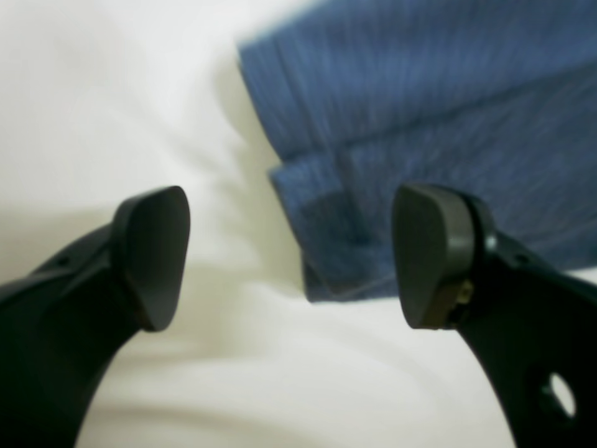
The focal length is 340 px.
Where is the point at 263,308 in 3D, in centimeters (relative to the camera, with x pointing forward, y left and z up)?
(21.1, 2.2, -5.3)

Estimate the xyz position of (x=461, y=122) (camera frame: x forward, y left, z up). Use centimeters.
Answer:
(15.8, -7.6, 4.7)

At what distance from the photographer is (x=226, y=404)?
9.17 inches

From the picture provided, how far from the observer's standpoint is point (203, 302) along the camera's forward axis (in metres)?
0.222

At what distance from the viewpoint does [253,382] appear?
22.4 cm

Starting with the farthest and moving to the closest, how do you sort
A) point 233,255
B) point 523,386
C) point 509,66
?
point 233,255 > point 509,66 > point 523,386

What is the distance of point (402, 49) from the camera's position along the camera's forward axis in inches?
6.08

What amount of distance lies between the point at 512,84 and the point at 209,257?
18.4 cm

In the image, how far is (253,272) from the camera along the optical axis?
0.208 metres

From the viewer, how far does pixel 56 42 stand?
8.21 inches

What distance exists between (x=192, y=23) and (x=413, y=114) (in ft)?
0.414

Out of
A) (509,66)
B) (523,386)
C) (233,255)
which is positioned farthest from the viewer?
(233,255)

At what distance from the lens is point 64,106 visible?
21.6 centimetres

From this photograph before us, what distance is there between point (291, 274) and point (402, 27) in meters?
0.138

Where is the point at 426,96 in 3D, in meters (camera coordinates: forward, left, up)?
(0.158, -0.060, 0.060)

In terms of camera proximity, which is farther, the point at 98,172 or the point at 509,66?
the point at 98,172

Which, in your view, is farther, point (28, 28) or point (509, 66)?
point (28, 28)

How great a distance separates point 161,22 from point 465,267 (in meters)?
0.201

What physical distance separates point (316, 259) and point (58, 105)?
19.3cm

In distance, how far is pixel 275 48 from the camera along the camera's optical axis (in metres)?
0.171

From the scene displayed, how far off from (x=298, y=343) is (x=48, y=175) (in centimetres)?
20.4

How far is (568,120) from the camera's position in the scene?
14.9cm

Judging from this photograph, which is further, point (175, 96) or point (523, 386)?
point (175, 96)
